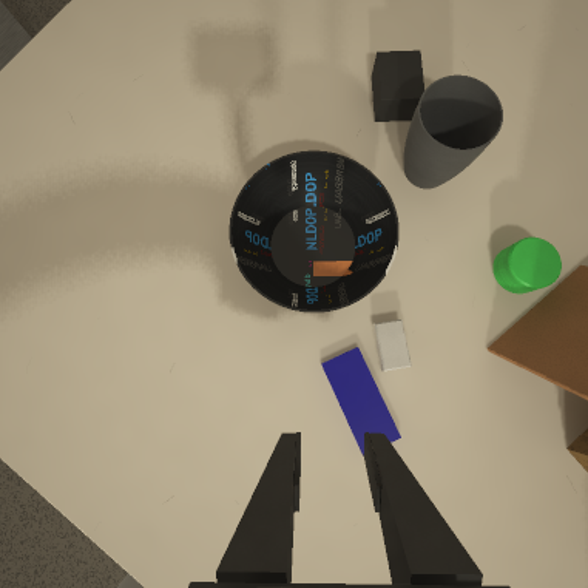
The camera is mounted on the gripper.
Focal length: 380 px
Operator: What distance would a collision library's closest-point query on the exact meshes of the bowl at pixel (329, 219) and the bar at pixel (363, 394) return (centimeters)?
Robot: Roughly 4 cm.
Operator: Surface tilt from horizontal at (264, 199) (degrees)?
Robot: Roughly 58°.
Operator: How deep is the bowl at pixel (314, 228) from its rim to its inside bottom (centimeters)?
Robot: Roughly 4 cm.
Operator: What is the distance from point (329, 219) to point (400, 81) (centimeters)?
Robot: Roughly 13 cm.
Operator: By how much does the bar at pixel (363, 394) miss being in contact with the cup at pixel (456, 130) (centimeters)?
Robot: Roughly 14 cm.
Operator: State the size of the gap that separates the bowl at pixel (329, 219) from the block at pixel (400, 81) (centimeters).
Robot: Roughly 7 cm.
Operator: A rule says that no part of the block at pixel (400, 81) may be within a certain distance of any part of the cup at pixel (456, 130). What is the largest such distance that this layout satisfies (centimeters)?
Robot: Roughly 2 cm.
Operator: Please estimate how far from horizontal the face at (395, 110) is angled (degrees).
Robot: Roughly 90°.
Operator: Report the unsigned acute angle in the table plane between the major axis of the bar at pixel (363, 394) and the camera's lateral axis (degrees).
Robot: Roughly 66°.
